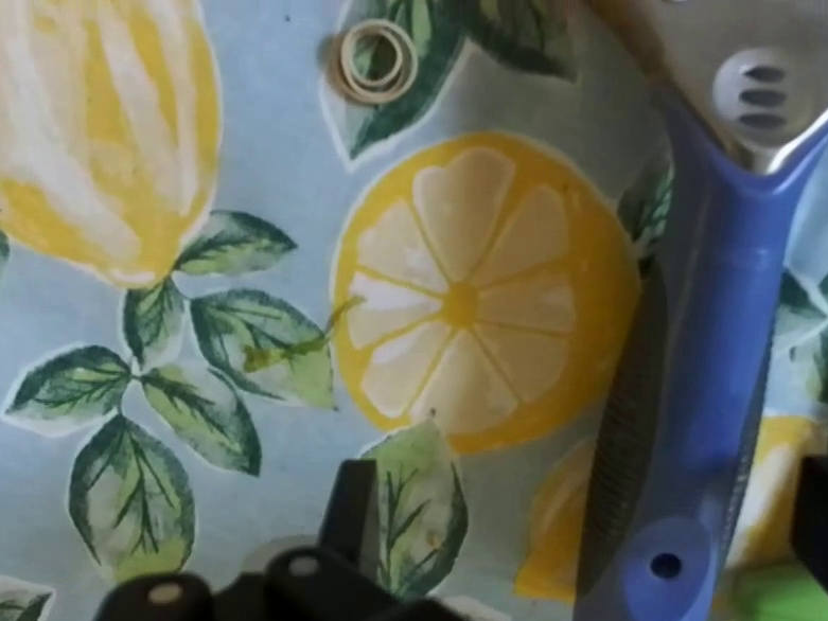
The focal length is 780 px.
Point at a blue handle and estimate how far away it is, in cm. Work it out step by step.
Position in the image: (679, 427)
Edge pixels: (619, 368), (755, 395)
Size in the image = √((755 − 619)² + (395 − 368)²) = 139 px
True size ≈ 2.9 cm
Depth = focal length × true size ÷ size in the image = 780 × 2.9 ÷ 139 = 16.3 cm
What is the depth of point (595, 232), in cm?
18.5
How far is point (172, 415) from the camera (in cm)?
20.0
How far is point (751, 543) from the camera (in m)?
0.21
